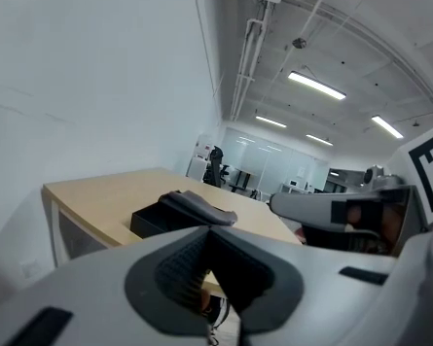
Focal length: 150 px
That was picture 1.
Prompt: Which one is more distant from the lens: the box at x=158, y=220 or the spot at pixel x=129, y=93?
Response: spot at pixel x=129, y=93

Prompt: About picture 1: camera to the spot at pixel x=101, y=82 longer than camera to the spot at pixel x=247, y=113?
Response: No

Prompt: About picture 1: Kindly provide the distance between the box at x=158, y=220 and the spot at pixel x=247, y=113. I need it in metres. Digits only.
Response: 4.698

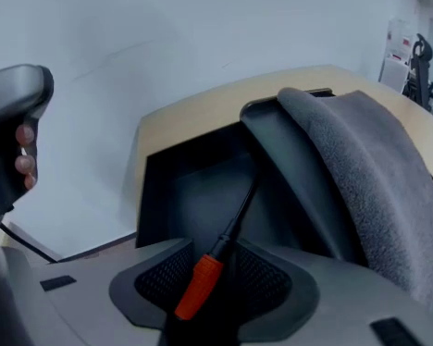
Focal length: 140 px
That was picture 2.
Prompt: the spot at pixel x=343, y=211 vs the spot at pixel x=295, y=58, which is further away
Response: spot at pixel x=295, y=58

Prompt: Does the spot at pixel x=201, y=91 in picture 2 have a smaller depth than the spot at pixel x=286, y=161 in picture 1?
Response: Yes

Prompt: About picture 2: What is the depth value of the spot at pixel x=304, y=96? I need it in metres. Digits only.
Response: 0.129

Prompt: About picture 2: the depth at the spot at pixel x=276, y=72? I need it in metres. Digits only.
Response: 0.465

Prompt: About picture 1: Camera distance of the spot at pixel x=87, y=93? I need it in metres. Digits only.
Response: 0.368

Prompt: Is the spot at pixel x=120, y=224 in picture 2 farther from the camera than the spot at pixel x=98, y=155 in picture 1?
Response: Yes

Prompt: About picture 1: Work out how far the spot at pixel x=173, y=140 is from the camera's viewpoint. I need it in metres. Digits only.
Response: 1.404

